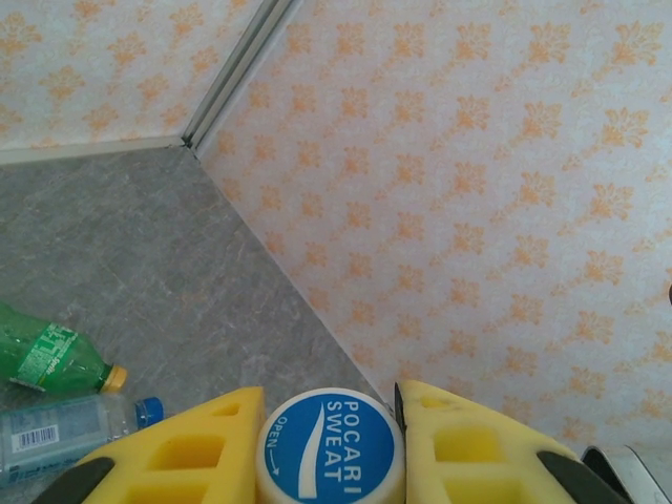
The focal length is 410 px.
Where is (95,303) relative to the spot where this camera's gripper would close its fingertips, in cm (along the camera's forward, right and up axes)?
(41.0, -29.1, -2.8)

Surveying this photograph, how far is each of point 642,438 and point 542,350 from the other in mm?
189

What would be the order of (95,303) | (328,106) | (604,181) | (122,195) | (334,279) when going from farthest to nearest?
(334,279) → (328,106) → (122,195) → (604,181) → (95,303)

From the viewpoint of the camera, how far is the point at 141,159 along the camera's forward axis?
68.8 cm

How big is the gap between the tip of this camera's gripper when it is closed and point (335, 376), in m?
0.63

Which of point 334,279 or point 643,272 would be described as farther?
point 334,279

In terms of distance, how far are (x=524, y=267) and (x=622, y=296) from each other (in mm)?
131

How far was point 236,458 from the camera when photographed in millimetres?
62

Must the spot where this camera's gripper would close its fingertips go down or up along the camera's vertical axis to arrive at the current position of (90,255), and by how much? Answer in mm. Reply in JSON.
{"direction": "up", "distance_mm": 31}

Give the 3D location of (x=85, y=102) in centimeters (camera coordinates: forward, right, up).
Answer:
(58.9, -35.3, 21.7)

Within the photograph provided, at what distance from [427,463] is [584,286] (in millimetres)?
639

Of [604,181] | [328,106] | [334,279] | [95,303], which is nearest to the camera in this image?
[95,303]

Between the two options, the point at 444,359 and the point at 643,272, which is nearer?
the point at 643,272

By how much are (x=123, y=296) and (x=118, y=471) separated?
20.91 inches

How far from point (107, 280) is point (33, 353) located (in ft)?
0.53

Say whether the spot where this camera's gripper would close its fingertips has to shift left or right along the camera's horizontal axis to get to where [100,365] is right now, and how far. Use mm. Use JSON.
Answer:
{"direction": "left", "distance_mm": 239}

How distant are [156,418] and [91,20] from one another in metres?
0.47

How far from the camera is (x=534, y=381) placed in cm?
66.9

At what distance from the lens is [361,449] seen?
0.243ft

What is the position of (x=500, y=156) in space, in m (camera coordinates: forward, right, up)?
(0.592, 0.244, 0.138)

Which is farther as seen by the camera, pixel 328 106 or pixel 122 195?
pixel 328 106

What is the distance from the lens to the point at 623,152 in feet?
1.71

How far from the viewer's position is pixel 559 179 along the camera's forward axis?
0.56 m

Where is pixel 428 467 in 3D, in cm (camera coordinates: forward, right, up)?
(5.9, 1.4, -3.1)

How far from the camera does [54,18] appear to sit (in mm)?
461

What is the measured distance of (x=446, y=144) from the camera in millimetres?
622

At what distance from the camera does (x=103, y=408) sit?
39.5cm
